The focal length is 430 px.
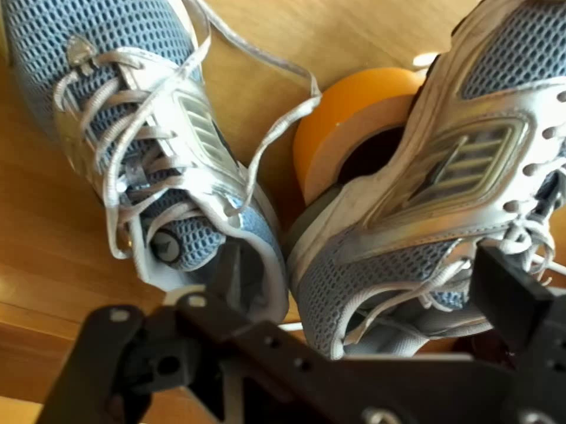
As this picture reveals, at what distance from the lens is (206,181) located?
20.8 cm

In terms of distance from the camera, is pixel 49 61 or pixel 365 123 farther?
pixel 365 123

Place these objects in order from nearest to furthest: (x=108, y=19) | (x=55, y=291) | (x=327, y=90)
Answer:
(x=108, y=19) < (x=327, y=90) < (x=55, y=291)

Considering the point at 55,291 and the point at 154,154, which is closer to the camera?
the point at 154,154

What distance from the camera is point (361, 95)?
0.262 m

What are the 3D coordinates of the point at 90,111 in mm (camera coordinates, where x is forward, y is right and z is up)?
(201, -90, 48)

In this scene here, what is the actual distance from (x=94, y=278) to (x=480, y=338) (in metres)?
0.359

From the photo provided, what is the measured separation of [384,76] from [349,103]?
0.035m

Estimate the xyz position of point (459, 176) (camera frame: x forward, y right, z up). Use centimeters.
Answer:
(19.7, 7.9, 1.6)

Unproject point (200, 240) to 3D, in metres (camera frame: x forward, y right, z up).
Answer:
(0.210, -0.040, -0.014)

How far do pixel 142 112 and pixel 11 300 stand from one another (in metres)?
0.248

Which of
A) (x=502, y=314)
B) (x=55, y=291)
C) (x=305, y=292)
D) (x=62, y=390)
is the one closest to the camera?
(x=62, y=390)

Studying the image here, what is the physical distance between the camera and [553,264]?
0.426 metres

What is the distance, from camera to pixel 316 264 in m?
0.247

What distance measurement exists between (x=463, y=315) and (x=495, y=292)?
82mm

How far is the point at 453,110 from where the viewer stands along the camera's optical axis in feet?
0.685

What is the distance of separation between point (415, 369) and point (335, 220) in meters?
0.161

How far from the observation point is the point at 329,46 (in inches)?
11.06

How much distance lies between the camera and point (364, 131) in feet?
0.850

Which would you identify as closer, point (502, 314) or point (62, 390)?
point (62, 390)

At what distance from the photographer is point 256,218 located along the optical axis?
23.1 centimetres

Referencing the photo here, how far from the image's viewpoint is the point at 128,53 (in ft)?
0.666

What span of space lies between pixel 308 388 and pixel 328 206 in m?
0.189
